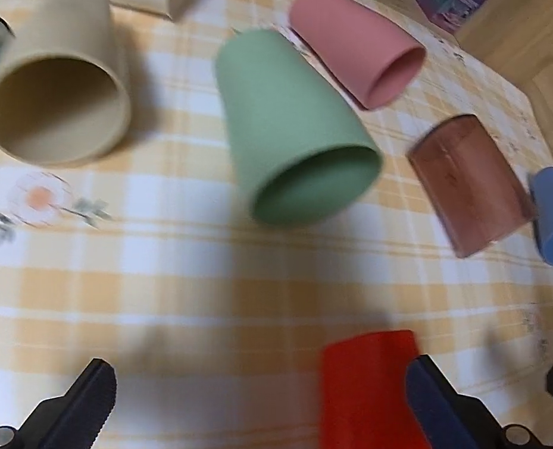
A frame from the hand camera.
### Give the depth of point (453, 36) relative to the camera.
0.566 m

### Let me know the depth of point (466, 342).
0.227 m

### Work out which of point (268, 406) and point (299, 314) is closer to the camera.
point (268, 406)

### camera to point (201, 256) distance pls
0.179 m

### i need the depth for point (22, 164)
0.158 m

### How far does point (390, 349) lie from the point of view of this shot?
0.150 m

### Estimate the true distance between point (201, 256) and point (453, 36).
0.652 m

